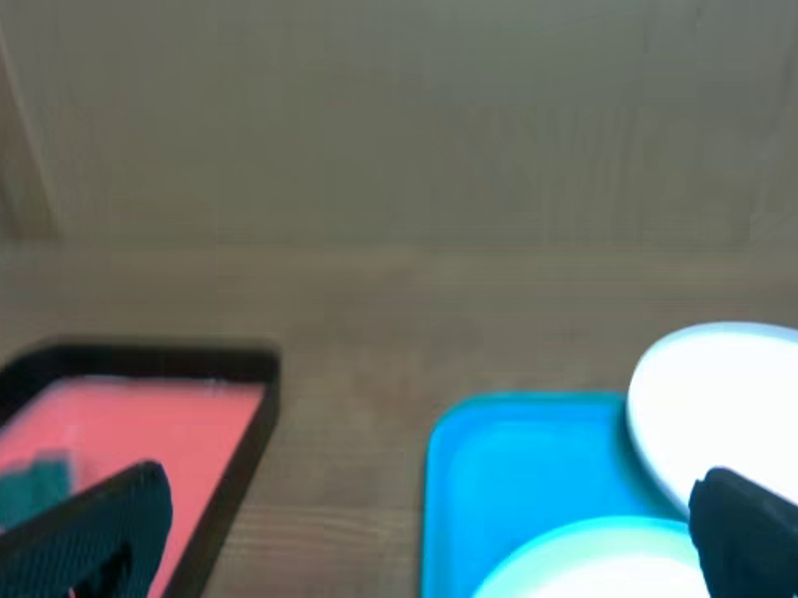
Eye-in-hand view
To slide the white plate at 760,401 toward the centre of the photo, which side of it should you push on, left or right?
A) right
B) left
A
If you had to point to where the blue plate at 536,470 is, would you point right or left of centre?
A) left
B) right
B
